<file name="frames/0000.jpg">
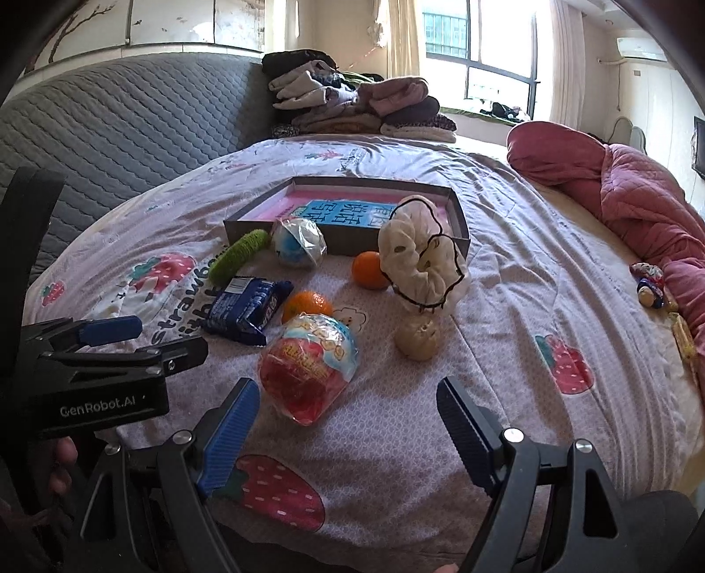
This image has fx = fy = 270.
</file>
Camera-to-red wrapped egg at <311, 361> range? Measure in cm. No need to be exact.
14 centimetres

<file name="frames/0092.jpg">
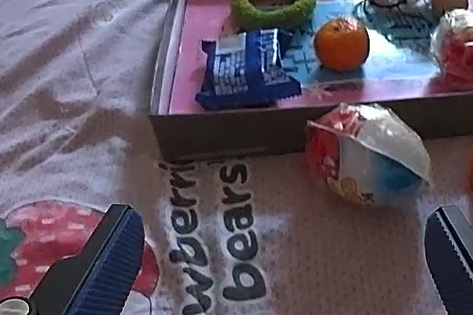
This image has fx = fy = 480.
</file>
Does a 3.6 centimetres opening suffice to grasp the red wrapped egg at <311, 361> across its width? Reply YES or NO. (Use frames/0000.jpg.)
NO

